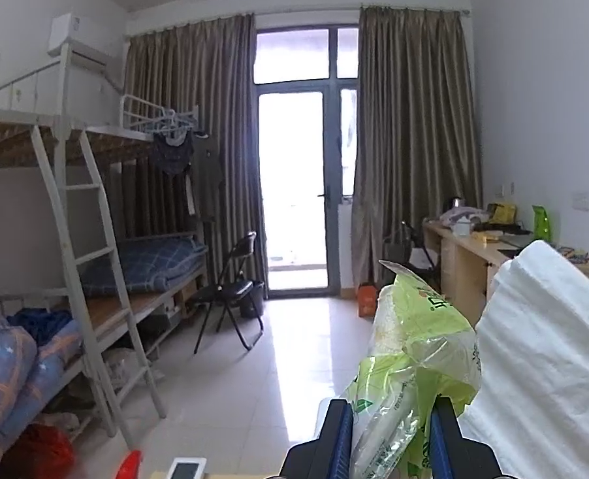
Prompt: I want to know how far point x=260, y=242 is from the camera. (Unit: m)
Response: 3.73 m.

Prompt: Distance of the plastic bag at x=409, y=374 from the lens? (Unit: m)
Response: 0.10 m.

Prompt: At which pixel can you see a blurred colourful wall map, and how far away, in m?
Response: Not visible.

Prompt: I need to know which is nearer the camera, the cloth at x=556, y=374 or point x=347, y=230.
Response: The cloth at x=556, y=374.

